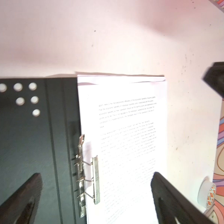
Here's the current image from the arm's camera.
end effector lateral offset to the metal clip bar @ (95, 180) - Right 0.004 m.
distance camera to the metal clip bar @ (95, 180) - 0.207 m.
